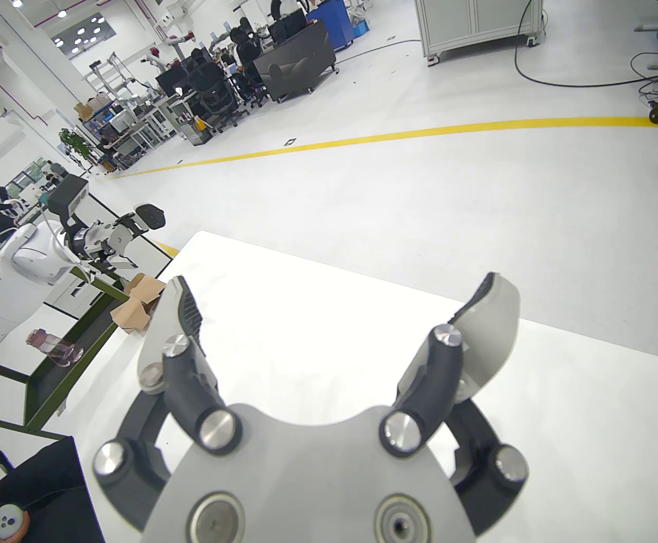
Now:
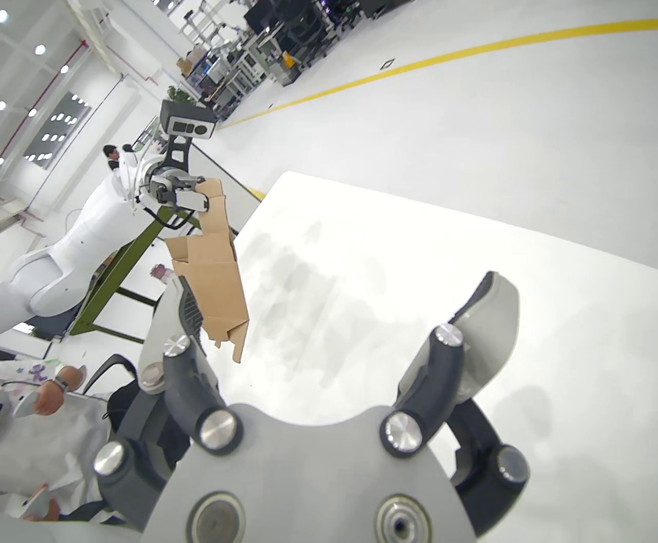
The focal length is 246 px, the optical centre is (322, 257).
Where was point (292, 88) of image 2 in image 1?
[202, 148]
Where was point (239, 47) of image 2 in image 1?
[148, 103]
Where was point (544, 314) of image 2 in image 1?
[388, 332]
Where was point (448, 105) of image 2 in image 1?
[340, 180]
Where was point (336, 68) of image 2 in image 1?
[247, 137]
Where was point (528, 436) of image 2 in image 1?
hidden
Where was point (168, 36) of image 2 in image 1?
[69, 80]
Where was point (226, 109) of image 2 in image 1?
[129, 158]
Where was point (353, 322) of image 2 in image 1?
[264, 360]
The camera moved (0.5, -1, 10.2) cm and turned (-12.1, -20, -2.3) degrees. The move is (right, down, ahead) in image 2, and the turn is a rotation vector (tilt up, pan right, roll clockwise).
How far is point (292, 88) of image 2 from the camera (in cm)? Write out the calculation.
In image 1: (202, 148)
Lens distortion: small
Corrected for the turn = (202, 148) rotated by (12.1, 20, 2.3) degrees = (294, 91)
Disparity in y = 91 − 88 = 3 px, too small to triangulate
Depth by eye ≈ 348.1 cm
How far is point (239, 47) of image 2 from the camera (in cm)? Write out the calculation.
In image 1: (148, 103)
Lens distortion: too large to triangulate
Depth by eye ≈ 394.9 cm
